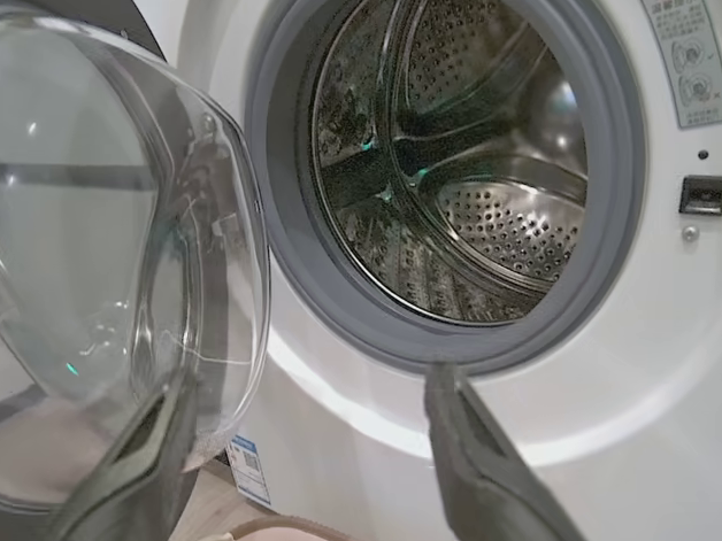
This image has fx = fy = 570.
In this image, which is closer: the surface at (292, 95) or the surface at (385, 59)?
the surface at (292, 95)

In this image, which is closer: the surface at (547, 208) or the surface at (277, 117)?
the surface at (277, 117)

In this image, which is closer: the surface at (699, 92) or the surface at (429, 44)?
the surface at (699, 92)

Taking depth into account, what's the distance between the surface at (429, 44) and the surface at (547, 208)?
roughly 26.0cm

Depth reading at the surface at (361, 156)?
roughly 76.2cm

